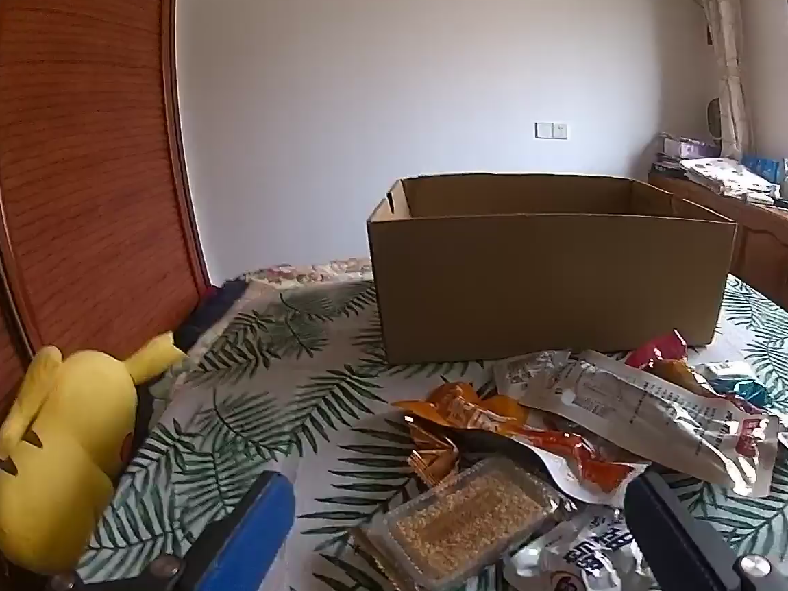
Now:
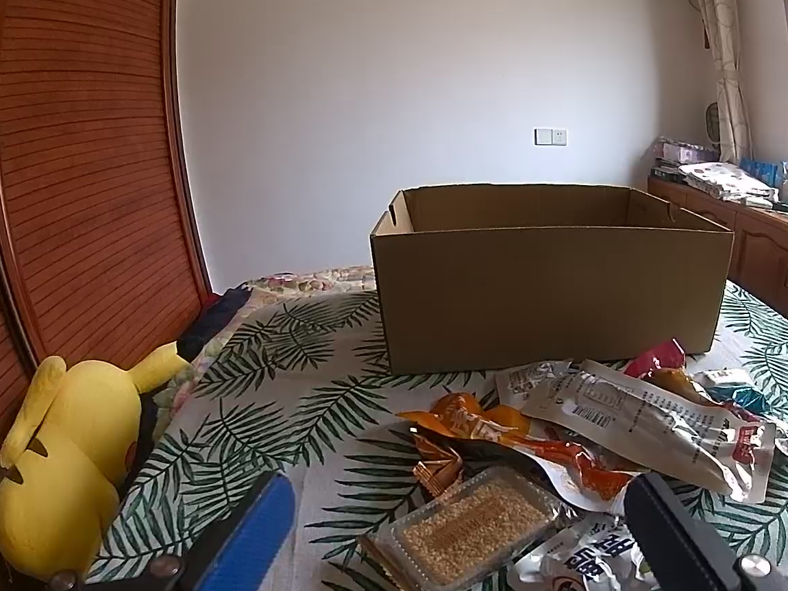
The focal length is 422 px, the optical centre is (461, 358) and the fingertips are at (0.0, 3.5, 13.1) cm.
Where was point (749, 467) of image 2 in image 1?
[753, 461]
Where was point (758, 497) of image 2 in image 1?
[762, 491]
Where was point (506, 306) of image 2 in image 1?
[504, 294]
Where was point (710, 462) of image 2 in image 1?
[713, 454]
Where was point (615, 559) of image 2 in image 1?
[616, 553]
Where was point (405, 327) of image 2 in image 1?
[402, 315]
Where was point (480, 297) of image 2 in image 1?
[478, 285]
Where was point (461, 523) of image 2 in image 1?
[457, 515]
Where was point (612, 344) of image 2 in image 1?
[612, 335]
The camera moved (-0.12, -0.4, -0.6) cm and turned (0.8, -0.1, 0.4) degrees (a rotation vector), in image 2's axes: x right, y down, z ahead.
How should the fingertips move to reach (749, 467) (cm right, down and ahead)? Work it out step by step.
Match in image 1: (753, 461)
Lens distortion: too large to triangulate
Estimated depth ≈ 19.8 cm
Right of the camera ≈ 16.9 cm
Down from the camera ≈ 6.4 cm
Offset = (right, down, depth) - fingertips = (16.9, 6.4, 19.8) - (0.0, 3.5, 13.1) = (16.9, 2.9, 6.7) cm
Between the fingers? no
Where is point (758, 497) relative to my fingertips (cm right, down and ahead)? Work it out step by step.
Match in image 1: (762, 491)
Lens distortion: too large to triangulate
Estimated depth ≈ 17.8 cm
Right of the camera ≈ 16.2 cm
Down from the camera ≈ 7.6 cm
Offset = (right, down, depth) - fingertips = (16.2, 7.6, 17.8) - (0.0, 3.5, 13.1) = (16.2, 4.1, 4.7) cm
Between the fingers? no
